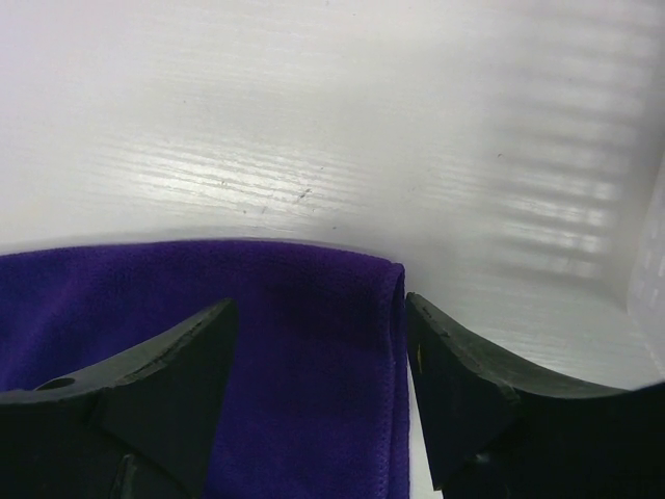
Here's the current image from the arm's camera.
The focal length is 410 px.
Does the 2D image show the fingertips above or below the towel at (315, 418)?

above

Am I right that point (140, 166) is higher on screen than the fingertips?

yes

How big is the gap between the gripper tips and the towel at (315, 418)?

approximately 6.2 cm

